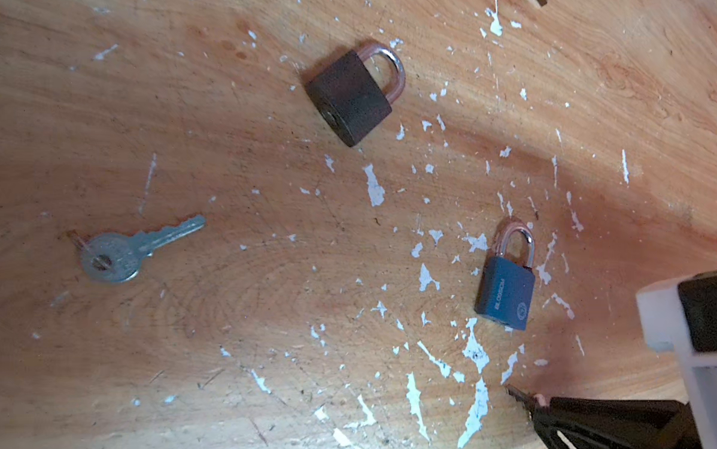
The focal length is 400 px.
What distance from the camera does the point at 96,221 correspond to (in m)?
0.164

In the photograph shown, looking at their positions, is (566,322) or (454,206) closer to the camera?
(454,206)

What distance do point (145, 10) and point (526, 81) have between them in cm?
21.7

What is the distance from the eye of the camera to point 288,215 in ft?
0.633

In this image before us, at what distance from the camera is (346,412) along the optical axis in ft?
0.641

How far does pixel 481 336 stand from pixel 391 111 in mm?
134

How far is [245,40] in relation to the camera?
0.192 m

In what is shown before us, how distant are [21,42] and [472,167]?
7.70 inches

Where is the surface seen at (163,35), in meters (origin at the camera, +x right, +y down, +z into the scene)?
(-0.071, -0.066, 0.179)

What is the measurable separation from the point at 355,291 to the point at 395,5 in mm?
145

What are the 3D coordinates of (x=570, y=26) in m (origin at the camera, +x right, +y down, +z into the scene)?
(0.166, -0.145, 0.301)

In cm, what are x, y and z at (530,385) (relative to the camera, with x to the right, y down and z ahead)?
(11.8, 10.3, 25.2)

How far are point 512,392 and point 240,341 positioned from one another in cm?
17.0

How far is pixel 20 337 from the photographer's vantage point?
153mm

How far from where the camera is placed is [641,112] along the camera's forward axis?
0.344m

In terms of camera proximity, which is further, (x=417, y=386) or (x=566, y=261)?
(x=566, y=261)

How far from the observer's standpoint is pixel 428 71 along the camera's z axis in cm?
23.5

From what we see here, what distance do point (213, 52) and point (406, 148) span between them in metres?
0.095

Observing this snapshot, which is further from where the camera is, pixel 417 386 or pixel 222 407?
pixel 417 386

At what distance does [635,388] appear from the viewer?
1.015 ft

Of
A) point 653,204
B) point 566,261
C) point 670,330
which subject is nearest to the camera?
point 670,330

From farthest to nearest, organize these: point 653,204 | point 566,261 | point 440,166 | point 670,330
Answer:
point 653,204 → point 566,261 → point 440,166 → point 670,330

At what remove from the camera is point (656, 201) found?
34.8 centimetres
